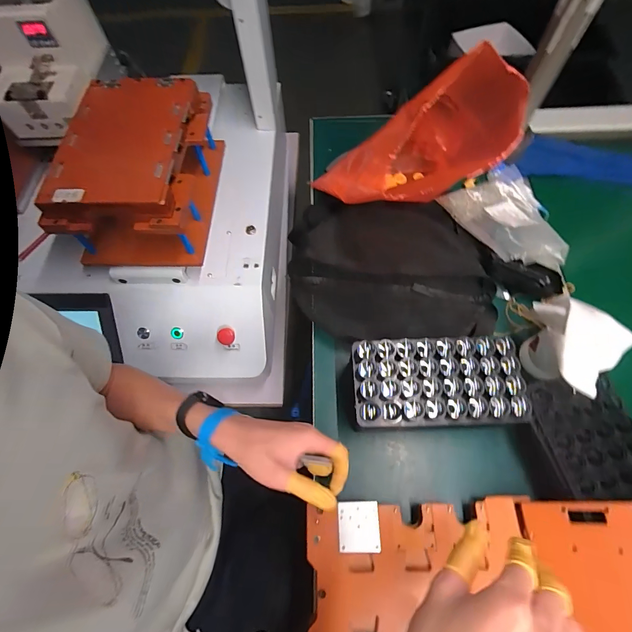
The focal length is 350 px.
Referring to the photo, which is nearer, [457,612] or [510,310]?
[457,612]

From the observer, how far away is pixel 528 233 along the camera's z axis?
0.526 meters

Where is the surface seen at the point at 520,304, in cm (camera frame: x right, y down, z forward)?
(30.6, -1.7, 52.3)

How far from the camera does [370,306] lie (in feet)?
1.688

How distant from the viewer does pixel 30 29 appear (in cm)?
51.4

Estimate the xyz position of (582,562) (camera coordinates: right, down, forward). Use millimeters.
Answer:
(258, 238, 339)

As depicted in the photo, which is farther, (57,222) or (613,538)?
(57,222)

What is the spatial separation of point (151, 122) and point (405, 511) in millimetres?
649

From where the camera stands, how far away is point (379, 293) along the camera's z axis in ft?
1.696

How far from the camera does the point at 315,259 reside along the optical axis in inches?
21.31

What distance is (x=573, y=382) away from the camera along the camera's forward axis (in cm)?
37.7

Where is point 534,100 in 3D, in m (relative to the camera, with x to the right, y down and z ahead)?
(0.355, -0.351, 0.570)

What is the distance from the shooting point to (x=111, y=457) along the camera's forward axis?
1.020ft

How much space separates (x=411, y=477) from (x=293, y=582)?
0.236 meters

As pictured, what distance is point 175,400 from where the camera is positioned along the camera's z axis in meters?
0.436

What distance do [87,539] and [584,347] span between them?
0.505 meters

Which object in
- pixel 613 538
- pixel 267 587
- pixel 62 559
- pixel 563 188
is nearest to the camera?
pixel 62 559

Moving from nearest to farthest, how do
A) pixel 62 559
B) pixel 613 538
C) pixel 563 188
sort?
pixel 62 559 < pixel 613 538 < pixel 563 188

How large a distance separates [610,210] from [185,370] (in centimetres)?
93.7

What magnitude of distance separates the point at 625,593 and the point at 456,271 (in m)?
0.376

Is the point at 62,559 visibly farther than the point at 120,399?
No

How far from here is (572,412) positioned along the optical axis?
0.395 meters

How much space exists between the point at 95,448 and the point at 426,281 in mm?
436
